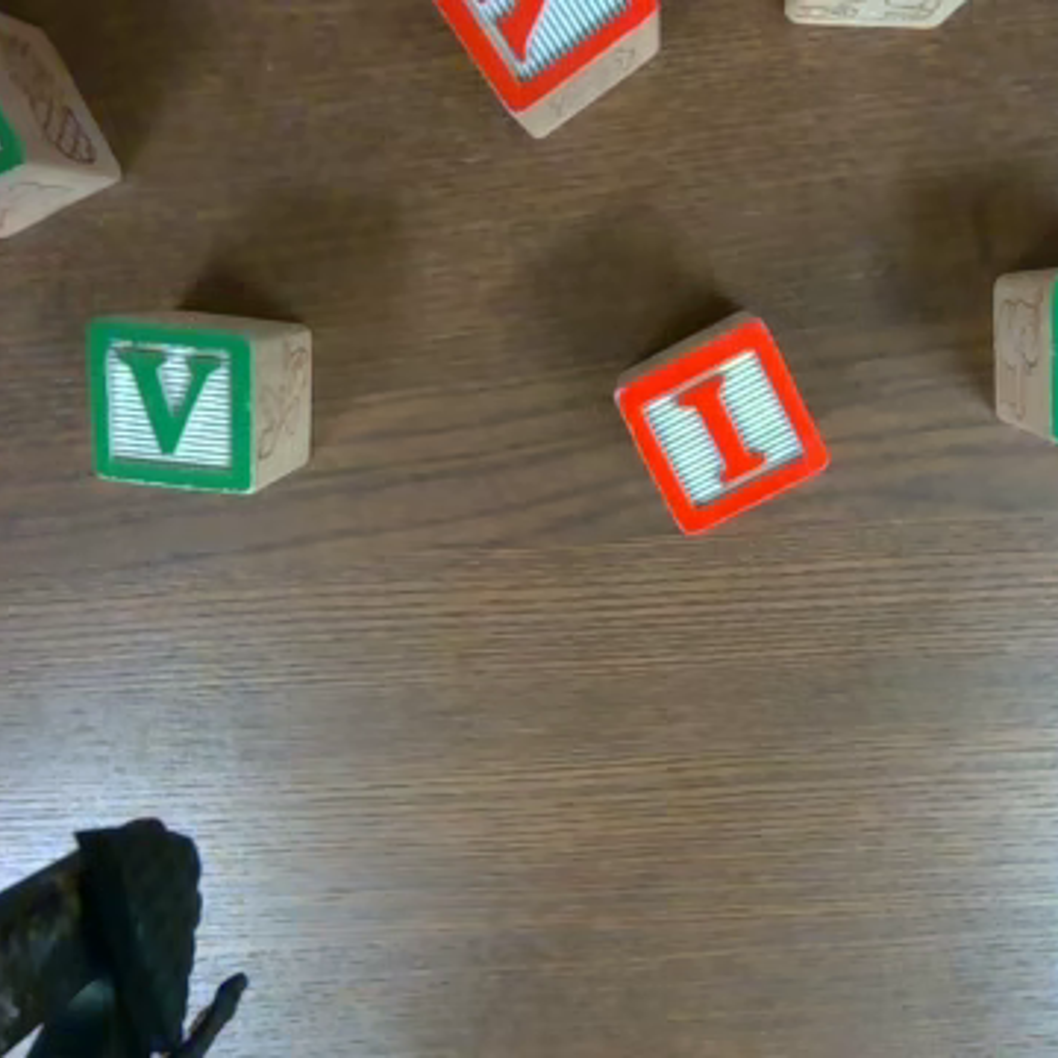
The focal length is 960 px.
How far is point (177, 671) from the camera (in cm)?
21.8
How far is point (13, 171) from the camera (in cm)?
16.2
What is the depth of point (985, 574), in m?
0.210
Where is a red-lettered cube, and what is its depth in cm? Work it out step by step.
Position in the image: (709, 401)
Edges: (680, 343), (760, 504)
Size in pixels = √((760 − 680)² + (504 − 343)²) = 180 px
Physical size ≈ 3.2 cm
Depth = focal length × physical size / size in pixels = 960 × 3.2 / 180 = 17.1 cm
